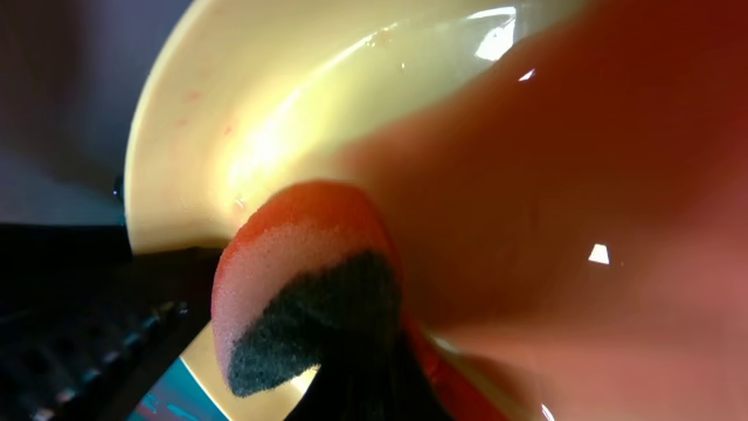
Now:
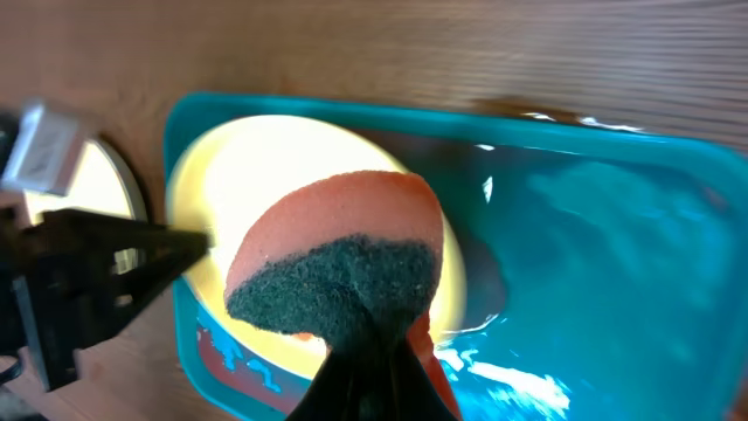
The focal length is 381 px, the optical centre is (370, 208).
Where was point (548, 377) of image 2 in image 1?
out of view
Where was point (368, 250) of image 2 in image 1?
moved
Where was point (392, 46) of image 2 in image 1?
out of view
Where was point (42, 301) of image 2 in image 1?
moved
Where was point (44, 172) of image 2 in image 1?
moved
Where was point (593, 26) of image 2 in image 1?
out of view
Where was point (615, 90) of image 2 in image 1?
out of view
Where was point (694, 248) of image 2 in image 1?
out of view
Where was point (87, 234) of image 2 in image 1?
moved
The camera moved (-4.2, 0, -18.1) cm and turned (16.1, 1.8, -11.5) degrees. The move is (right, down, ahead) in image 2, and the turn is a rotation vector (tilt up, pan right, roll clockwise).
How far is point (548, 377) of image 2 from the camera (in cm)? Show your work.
In image 1: out of view, so can't triangulate
Estimated depth ≈ 24.3 cm
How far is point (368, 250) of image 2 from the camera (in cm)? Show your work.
In image 1: it moved, so can't triangulate
Estimated depth ≈ 8.0 cm
